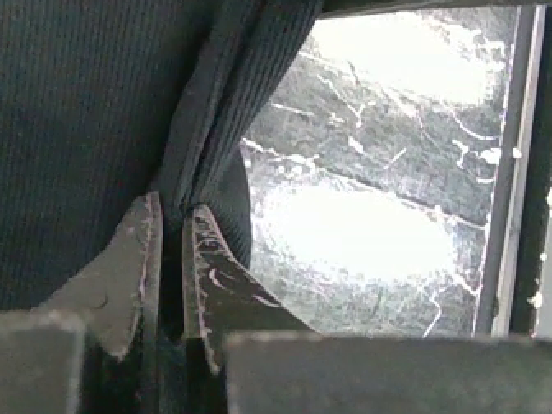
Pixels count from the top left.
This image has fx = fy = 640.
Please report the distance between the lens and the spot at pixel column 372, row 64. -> About 25.4cm
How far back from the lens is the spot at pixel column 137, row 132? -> About 16.8cm
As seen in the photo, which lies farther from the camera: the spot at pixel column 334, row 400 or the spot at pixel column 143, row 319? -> The spot at pixel column 143, row 319
